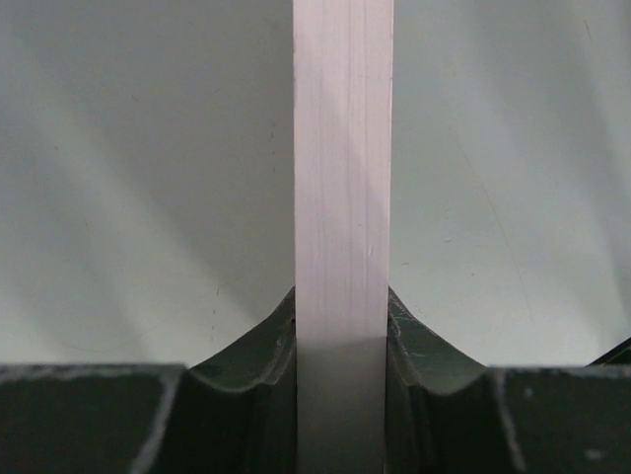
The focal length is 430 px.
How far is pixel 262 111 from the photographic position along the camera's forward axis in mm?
400

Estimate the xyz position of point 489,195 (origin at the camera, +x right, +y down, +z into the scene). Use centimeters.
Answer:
(19.5, -4.7, 46.0)

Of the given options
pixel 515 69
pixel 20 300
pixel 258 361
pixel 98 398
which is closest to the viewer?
pixel 98 398

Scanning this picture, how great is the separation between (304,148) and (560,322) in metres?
0.53

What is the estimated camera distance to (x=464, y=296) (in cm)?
47.2

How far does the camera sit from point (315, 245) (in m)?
0.10

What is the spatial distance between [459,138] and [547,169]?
121 millimetres

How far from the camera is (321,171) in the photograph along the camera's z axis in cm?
9.2

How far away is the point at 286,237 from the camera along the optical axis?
42.0cm

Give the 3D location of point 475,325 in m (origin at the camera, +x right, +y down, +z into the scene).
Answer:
(0.187, 0.103, 0.480)

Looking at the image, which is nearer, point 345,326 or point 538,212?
point 345,326

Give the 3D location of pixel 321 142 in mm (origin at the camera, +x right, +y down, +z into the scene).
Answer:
(2, -20, 91)

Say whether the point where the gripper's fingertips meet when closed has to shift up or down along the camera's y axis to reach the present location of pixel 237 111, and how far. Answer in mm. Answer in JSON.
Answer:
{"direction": "up", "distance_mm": 135}

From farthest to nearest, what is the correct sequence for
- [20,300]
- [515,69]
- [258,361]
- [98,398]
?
[515,69], [20,300], [258,361], [98,398]

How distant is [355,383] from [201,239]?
330mm

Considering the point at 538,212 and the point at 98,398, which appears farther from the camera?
the point at 538,212

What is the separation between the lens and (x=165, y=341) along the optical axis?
41.3cm

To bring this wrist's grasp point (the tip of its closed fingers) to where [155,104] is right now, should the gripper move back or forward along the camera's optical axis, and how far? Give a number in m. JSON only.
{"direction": "forward", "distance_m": 0.234}

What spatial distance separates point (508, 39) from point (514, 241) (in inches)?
8.77

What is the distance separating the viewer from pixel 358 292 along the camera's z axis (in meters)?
0.10

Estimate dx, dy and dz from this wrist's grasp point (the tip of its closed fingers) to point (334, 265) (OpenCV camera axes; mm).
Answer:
(-6, -13, -53)

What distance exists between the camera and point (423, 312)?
0.46m

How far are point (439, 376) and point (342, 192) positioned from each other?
0.142ft

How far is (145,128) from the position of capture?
38.4cm

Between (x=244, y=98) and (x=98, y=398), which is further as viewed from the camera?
(x=244, y=98)

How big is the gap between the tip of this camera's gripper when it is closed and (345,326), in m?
0.05

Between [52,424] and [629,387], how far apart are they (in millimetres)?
45
